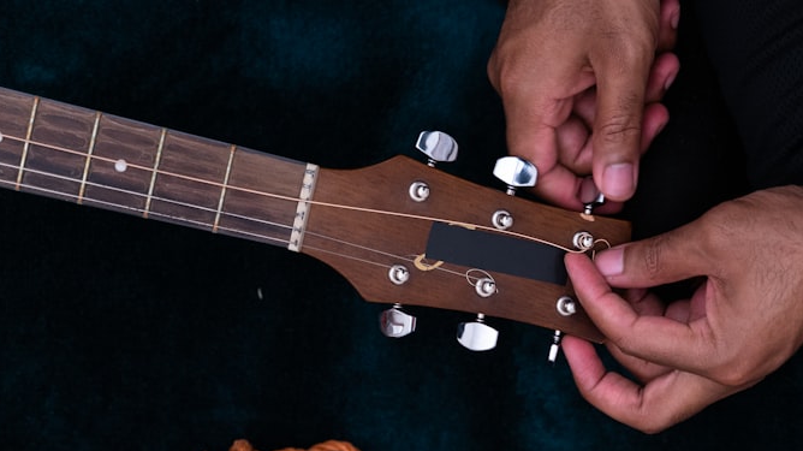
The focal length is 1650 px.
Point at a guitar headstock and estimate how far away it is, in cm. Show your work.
Pixel: (452, 248)
Endpoints: (310, 214), (625, 241)
Apparent span = sqrt((625 - 310)**2 + (241 - 214)**2) = 316 px
Physical span ~ 15.6 cm
Distance from the camera = focal length * physical span / apparent span = 1650 * 15.6 / 316 = 81.5 cm
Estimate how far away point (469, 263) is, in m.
0.82
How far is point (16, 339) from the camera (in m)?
0.94
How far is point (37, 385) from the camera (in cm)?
93.3
